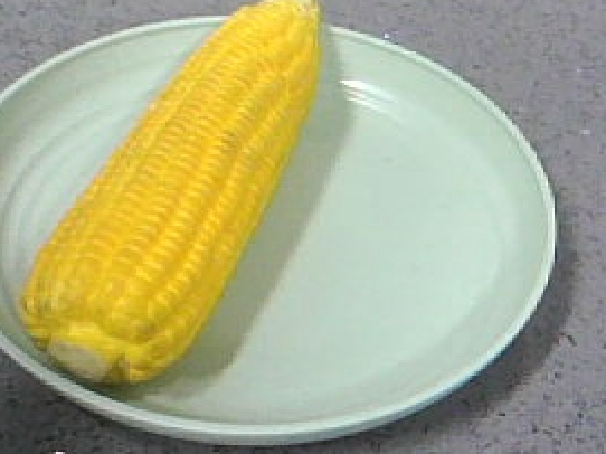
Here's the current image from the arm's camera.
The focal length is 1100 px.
Would the cob be cut away before the middle if you cropped the photo bit by bit from its left side?
1: no 2: yes
Answer:
2
Where would you grab the green plate seen at (x=394, y=269), its left or right side, to pull it in toward the middle of the image?
1: right 2: left
Answer:
2
